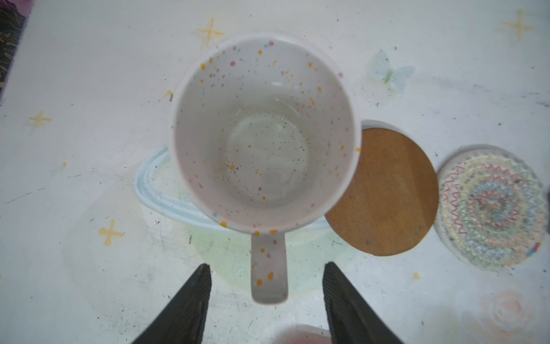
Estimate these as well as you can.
Question: Within 20 millimeters, is the end effector aimed at the white speckled cup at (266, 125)? Answer yes or no.
Answer: No

Question: Measured only along the gripper's pointing direction, how far away from the fingertips is the woven round at (491, 220)? A rough figure will do.
Answer: 75 millimeters

Question: In this wrist-cam shot, is the woven round at (491, 220) right of the fingers? Answer yes or no.
Answer: Yes

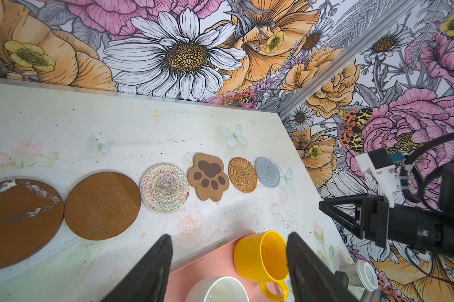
Question: Measured only along the gripper's pointing direction, how far away from the fingertips is the plain brown disc at (103, 201)? A rough figure will do.
Answer: 169 millimeters

Question: In this wrist-cam shot, is the whitish woven round at (164, 185) right of the fingers? Answer yes or no.
Answer: No

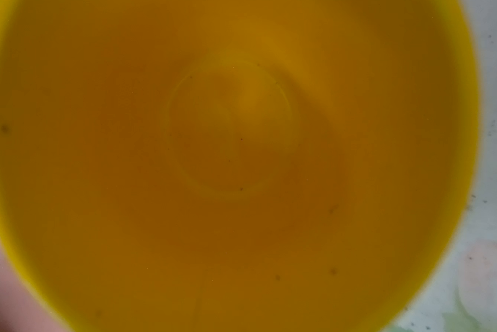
Question: Measured only along the gripper's pointing direction, how far away from the fingertips is the yellow cup? A rough figure will do.
Answer: 56 millimeters

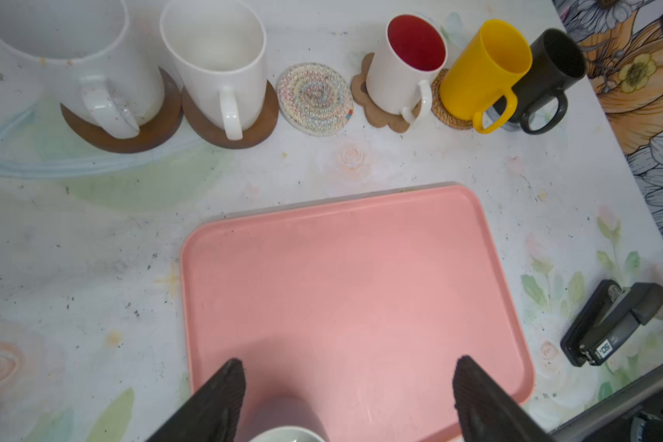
Question: Measured only along the gripper's pointing direction, how far away from the fingertips is the plain white cup at (213, 32)? A rough figure will do.
Answer: 246 millimeters

